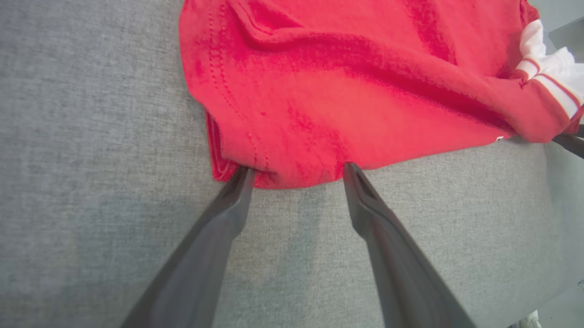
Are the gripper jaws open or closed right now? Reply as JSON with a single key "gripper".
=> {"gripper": "open"}
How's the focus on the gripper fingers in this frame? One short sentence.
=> The gripper fingers look blurry, especially toward the bottom edge of the frame.
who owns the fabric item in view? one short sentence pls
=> I can't tell who owns it from a photo.
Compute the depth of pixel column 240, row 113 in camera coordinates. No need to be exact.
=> 104mm, roughly.
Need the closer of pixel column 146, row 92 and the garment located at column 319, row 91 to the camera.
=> Pixel column 146, row 92, it seems.
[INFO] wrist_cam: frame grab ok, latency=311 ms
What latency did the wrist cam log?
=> 311 ms
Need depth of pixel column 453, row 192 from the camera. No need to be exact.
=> 158mm from the camera.
